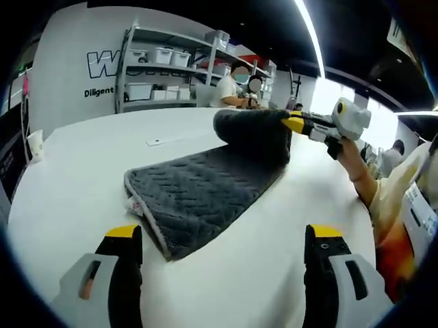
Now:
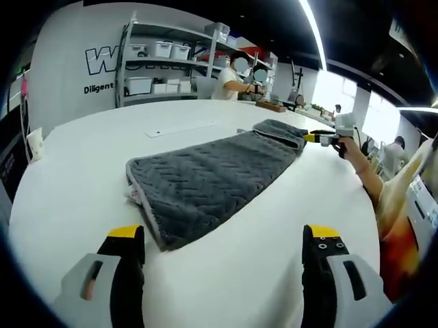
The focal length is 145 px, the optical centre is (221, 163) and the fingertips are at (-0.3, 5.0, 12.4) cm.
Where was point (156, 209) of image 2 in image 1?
[161, 221]
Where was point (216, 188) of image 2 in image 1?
[215, 197]
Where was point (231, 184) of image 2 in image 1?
[229, 193]
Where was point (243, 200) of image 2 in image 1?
[241, 208]
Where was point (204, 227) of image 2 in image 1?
[207, 236]
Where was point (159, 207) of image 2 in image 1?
[162, 219]
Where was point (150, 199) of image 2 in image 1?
[153, 211]
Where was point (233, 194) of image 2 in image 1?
[231, 203]
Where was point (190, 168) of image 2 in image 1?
[188, 178]
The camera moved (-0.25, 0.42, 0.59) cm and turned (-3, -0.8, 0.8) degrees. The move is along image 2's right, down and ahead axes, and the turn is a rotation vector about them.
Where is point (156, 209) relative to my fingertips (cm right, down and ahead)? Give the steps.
Match in image 1: (161, 221)
Lens distortion: too large to triangulate
Estimated depth ≈ 13.2 cm
Right of the camera ≈ -6.6 cm
Down from the camera ≈ 4.6 cm
Offset = (right, down, depth) - fingertips = (-6.6, 4.6, 13.2) - (-0.3, 5.0, 12.4) = (-6.3, -0.4, 0.8) cm
Between the fingers? no
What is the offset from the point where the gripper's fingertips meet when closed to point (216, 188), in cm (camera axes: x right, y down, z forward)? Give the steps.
Match in image 1: (215, 197)
Lens distortion: small
Corrected for the turn = (215, 197) rotated by (3, 0.8, -0.8) degrees = (217, 189)
Shift in x = 217 - 216 = 1 px, too small to triangulate
Estimated depth ≈ 19.5 cm
Right of the camera = (x - centre x) × depth / focal length = (216 - 221) × 19.5 / 145 = -0.7 cm
Down from the camera = (y - centre y) × depth / focal length = (188 - 163) × 19.5 / 145 = 3.4 cm
Offset = (right, down, depth) - fingertips = (-0.7, 3.4, 19.5) - (-0.3, 5.0, 12.4) = (-0.4, -1.6, 7.1) cm
Between the fingers? no
